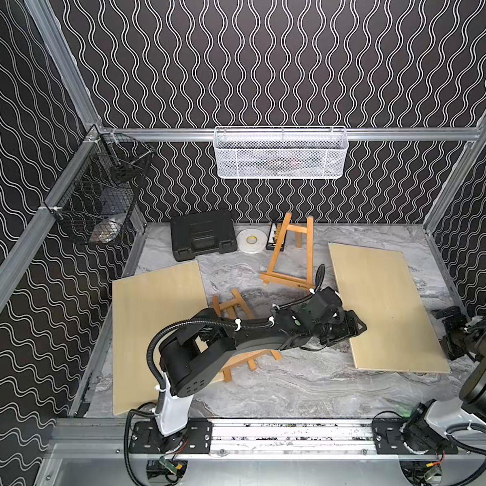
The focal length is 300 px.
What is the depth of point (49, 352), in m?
0.755
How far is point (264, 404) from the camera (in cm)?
81.6
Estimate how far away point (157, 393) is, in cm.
54.4
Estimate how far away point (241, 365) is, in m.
0.870
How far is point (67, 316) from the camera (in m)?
0.819
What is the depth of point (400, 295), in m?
1.030
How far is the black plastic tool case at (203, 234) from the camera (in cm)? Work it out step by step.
Actual size ≈ 23.1 cm
Edge pixels: (172, 240), (234, 228)
Size in the image = √((234 - 172)² + (240 - 228)²) = 63 px
Depth = focal length · actual size / size in the image = 300 · 23.1 / 63 = 110.0 cm
